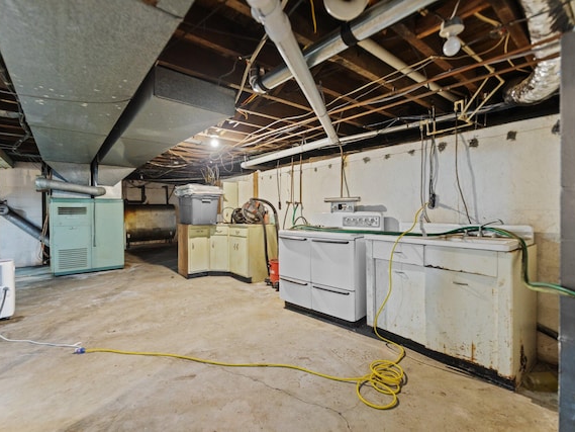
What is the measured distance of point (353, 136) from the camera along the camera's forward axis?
3.30 metres

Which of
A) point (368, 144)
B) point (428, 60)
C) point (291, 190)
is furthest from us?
point (291, 190)

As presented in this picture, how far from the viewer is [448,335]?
1.88 meters

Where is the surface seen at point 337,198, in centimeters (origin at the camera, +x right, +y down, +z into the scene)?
(68, -23, 345)

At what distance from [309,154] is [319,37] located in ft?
9.49

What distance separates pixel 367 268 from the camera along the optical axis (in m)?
2.42

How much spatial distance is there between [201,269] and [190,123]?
2.85m

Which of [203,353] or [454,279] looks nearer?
[454,279]

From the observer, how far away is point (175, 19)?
128 centimetres

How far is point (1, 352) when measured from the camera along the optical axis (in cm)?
225

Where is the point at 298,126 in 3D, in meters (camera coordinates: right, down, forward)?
(0.16, -1.17, 3.39)

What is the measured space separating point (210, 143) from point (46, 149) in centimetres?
215

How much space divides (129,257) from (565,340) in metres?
7.80

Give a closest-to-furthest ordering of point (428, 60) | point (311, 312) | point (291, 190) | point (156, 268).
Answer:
point (428, 60), point (311, 312), point (291, 190), point (156, 268)

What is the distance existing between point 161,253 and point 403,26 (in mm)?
7544

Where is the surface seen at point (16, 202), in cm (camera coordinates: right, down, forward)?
(-568, -28, 568)

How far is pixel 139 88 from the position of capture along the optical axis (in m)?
2.37

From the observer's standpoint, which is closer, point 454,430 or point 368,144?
point 454,430

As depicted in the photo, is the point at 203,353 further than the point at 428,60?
Yes

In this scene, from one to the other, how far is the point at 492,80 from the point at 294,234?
237 centimetres

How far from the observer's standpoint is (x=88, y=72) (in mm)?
1714

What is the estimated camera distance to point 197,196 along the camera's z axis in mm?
4594

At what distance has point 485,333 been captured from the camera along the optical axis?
171 cm
